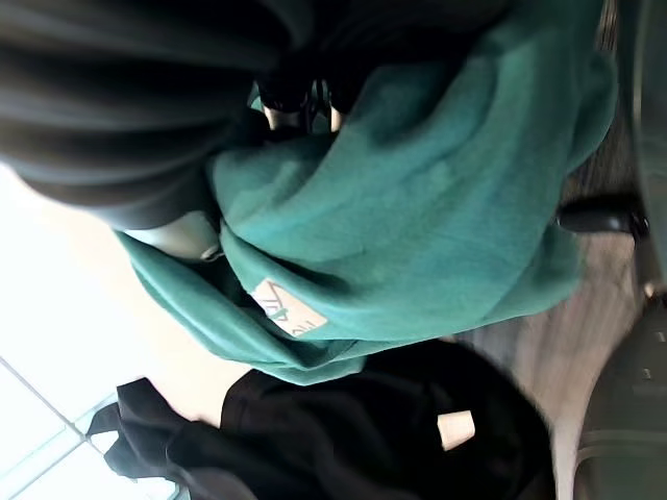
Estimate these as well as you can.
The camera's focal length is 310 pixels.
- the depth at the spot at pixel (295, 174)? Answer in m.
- about 0.067 meters
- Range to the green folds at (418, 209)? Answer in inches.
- about 2.5 inches
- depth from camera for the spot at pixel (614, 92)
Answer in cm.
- about 8.0 centimeters
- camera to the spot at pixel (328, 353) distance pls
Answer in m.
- about 0.118 meters
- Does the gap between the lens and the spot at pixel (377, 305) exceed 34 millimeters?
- yes
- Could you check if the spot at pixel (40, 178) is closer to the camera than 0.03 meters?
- no
